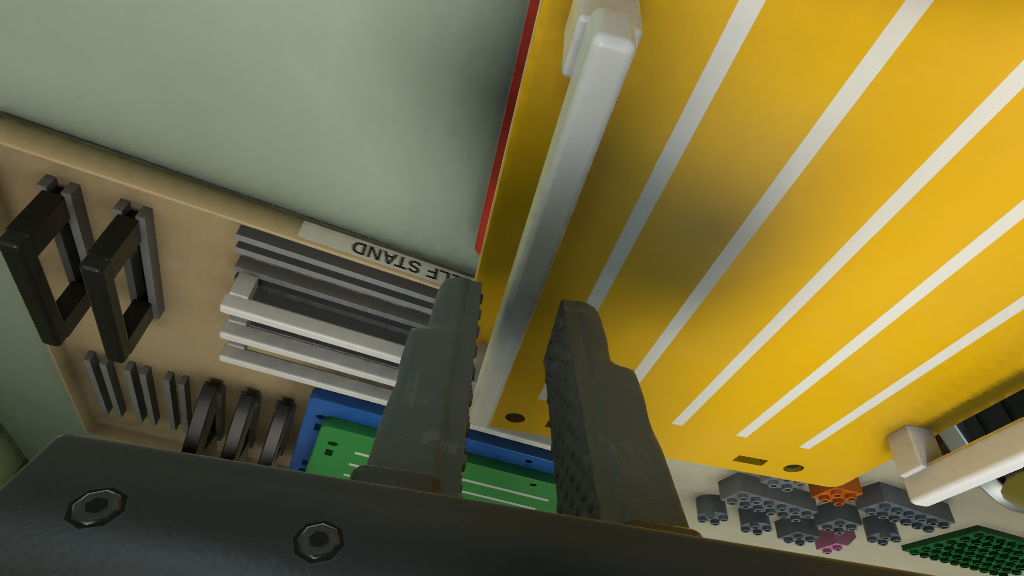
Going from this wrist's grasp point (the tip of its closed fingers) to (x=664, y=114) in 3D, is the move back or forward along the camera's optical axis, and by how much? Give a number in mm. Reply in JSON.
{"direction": "back", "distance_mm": 21}

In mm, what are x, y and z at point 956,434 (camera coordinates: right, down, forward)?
(340, 112, 431)

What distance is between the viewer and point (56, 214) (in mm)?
325

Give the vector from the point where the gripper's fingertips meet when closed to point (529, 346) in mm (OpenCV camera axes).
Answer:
(6, 13, 58)

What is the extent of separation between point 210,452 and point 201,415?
10.5 cm

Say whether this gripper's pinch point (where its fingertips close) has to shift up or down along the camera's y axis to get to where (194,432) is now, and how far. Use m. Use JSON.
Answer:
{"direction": "down", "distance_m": 0.117}

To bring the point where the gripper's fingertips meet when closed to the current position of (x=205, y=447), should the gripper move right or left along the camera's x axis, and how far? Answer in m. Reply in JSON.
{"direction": "left", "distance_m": 0.293}

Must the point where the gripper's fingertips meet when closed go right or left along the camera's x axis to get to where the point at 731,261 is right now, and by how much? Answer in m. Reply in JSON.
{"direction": "right", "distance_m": 0.064}

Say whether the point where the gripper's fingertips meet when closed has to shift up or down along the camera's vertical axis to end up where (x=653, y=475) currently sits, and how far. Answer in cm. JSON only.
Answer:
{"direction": "down", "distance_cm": 2.2}

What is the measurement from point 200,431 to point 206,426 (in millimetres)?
11

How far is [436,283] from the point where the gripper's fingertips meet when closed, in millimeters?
201

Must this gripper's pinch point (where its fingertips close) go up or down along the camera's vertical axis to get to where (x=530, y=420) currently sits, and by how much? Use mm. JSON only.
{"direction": "down", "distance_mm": 51}

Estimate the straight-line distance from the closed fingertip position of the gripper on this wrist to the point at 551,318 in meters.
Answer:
0.045

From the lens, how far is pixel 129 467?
5.8 cm

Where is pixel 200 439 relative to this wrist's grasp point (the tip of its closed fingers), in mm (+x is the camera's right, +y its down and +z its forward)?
(-276, 125, 345)

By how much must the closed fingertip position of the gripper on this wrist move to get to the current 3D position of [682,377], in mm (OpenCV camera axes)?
(65, 25, 64)

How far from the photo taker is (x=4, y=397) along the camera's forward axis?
1.946ft

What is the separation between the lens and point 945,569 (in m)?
0.731

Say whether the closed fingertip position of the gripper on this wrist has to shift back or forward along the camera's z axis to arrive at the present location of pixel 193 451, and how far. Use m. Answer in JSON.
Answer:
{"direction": "forward", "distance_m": 0.344}

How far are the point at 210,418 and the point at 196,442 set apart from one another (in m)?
0.024
